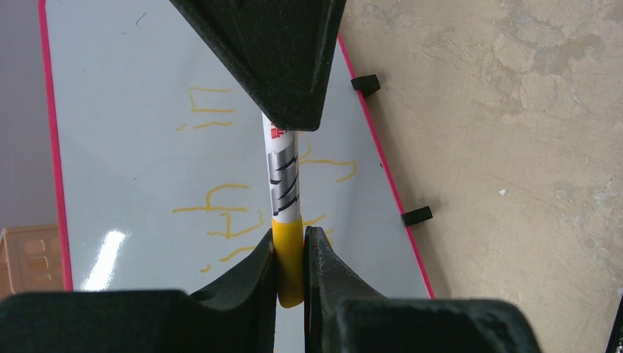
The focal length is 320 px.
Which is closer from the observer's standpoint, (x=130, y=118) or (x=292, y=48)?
(x=292, y=48)

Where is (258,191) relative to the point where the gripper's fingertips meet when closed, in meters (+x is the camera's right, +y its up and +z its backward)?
(-0.047, 0.014, -0.148)

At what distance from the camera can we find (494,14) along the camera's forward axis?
0.991ft

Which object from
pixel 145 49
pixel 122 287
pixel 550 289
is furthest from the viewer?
pixel 145 49

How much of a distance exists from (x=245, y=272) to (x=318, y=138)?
0.818 feet

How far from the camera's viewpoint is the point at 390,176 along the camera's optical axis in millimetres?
336

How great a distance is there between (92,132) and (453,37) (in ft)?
1.176

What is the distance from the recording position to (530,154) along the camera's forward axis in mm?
284

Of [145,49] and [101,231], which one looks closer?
[101,231]

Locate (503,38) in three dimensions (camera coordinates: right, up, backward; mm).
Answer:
(178, 134, -297)

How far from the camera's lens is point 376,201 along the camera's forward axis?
32.2 centimetres

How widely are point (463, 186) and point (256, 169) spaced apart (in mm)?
206

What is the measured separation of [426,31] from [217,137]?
0.248 metres

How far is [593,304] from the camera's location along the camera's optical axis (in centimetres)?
25.8

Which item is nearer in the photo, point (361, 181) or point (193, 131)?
point (193, 131)

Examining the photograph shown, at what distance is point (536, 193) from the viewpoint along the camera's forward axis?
281 mm

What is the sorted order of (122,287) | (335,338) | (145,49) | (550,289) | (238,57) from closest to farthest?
(335,338) < (238,57) < (122,287) < (550,289) < (145,49)

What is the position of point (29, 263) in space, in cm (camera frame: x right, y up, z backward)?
(-29.0, -8.5, -31.6)

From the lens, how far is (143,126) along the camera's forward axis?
28.9cm

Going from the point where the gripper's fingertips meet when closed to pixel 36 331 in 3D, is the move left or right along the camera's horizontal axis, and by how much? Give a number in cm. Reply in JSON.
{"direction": "left", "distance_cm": 2.2}

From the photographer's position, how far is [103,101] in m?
0.287

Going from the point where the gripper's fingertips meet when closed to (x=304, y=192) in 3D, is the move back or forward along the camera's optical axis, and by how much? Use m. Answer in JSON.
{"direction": "forward", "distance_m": 0.159}

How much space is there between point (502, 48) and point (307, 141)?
0.207 m

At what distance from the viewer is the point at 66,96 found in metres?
0.280

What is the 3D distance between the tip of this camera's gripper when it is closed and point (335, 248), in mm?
156

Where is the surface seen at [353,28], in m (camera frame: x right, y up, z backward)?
(0.046, 0.189, -0.394)

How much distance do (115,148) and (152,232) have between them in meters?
0.082
